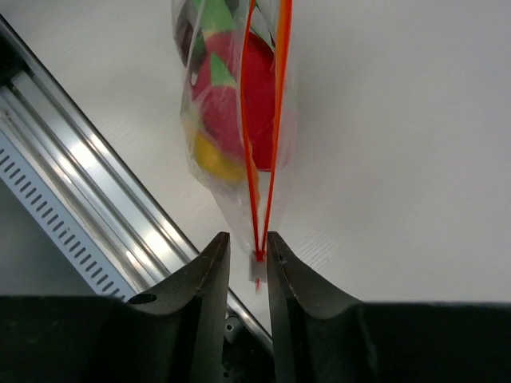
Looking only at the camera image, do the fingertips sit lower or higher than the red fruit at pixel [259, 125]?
lower
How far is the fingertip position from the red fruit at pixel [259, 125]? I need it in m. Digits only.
0.053
